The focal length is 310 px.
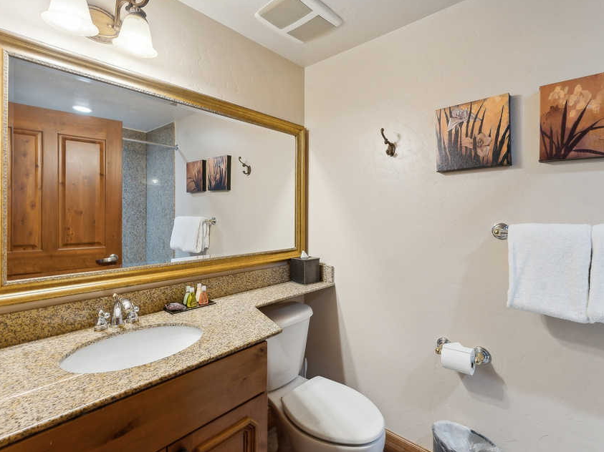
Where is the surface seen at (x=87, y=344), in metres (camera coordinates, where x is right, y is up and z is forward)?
(-0.73, -0.41, 1.10)

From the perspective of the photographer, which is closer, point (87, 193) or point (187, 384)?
point (187, 384)

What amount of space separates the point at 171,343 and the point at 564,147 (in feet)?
5.62

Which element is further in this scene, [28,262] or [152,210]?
[152,210]

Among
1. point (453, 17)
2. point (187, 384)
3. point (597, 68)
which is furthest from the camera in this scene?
point (453, 17)

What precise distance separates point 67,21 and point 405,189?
1.53m

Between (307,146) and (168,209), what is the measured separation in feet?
3.27

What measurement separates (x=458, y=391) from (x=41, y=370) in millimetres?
1632

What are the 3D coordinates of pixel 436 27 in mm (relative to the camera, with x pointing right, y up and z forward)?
(663, 974, 1491)

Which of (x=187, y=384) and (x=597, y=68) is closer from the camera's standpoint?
(x=187, y=384)

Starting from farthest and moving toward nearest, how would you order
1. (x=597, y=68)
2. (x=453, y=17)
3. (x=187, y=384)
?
(x=453, y=17)
(x=597, y=68)
(x=187, y=384)

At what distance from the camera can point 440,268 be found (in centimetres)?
151

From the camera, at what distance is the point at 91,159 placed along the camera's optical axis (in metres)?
1.25

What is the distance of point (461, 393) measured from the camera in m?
1.46

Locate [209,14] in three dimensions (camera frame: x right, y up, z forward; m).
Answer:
(-0.45, 1.05, 1.54)

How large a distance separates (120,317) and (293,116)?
1462 millimetres

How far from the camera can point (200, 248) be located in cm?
159

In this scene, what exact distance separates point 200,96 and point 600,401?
210 centimetres

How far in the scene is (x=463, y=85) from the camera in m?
1.42

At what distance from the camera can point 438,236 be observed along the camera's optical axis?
1.51m

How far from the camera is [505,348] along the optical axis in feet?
4.39

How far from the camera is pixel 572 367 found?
1.19 metres

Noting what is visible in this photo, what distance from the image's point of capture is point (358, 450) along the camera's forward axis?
4.04 feet
